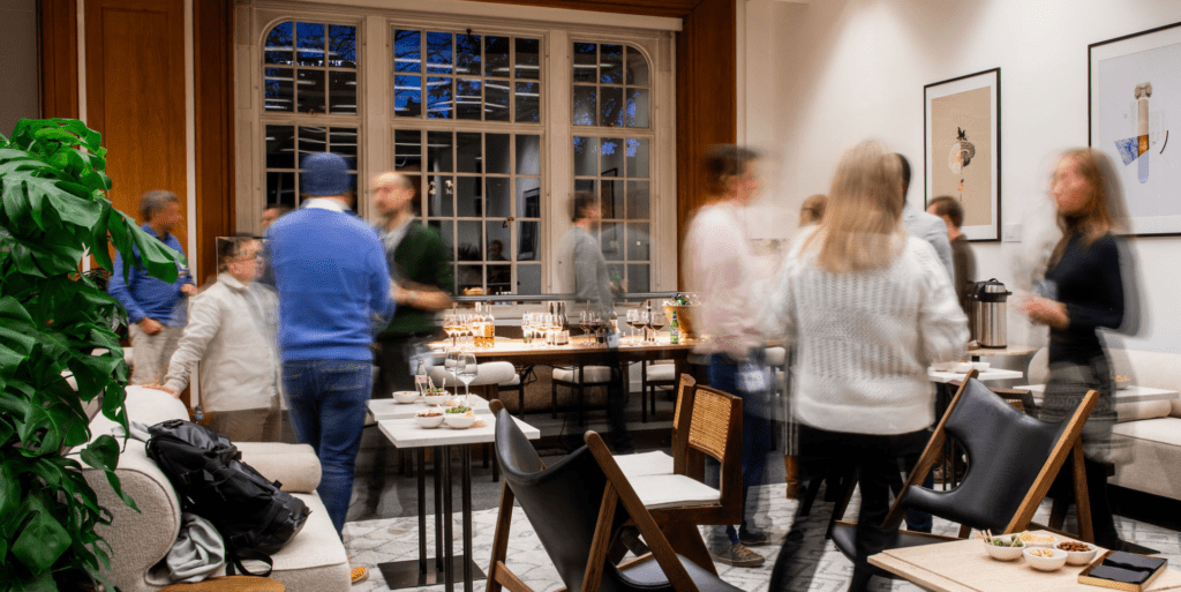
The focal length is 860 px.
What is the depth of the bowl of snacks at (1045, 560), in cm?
174.7
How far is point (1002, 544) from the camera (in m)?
1.815
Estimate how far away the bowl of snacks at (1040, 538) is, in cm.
186.7
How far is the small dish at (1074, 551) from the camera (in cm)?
178.0
